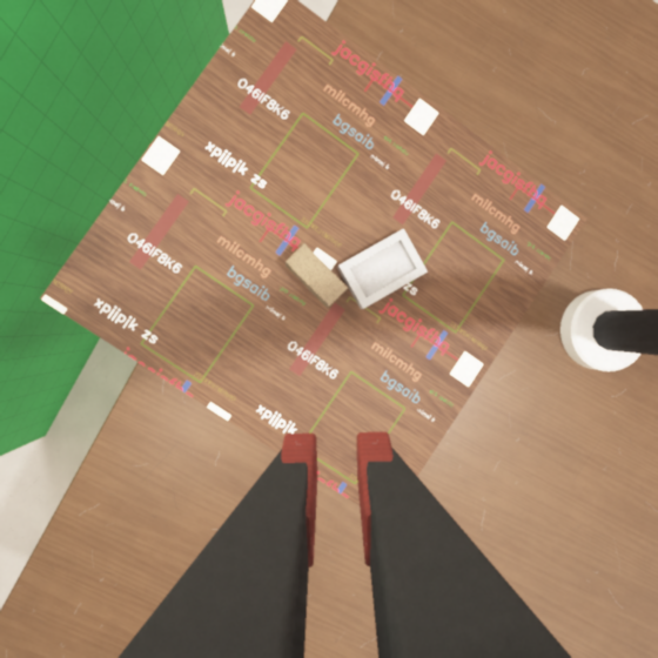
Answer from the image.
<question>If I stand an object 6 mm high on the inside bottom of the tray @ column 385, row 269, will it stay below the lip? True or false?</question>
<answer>True</answer>
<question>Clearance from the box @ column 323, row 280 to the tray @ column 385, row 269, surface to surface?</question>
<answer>Approximately 6 mm</answer>
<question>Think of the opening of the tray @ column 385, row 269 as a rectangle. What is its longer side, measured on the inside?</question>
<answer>Approximately 62 mm</answer>
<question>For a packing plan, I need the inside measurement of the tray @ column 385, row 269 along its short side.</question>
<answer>Approximately 35 mm</answer>
